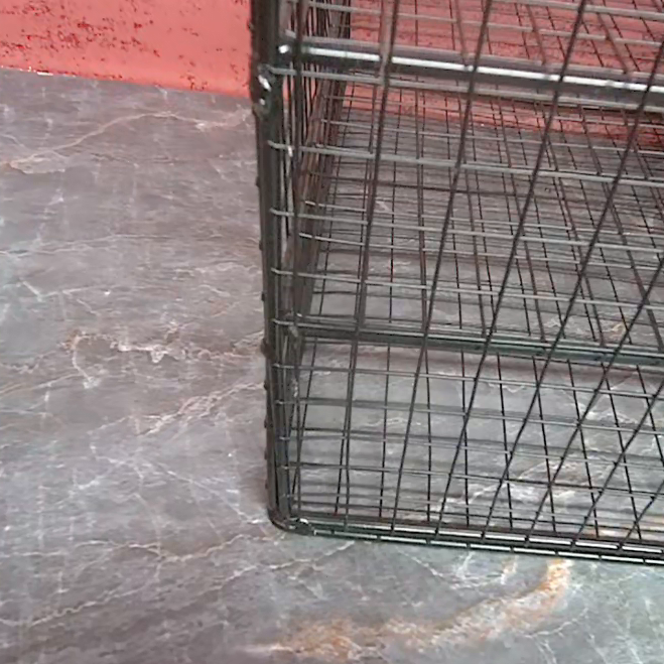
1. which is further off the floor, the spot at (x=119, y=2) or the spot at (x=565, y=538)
spot at (x=119, y=2)
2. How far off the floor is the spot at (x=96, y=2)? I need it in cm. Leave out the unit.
3.0
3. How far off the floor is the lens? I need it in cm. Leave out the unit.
19.5
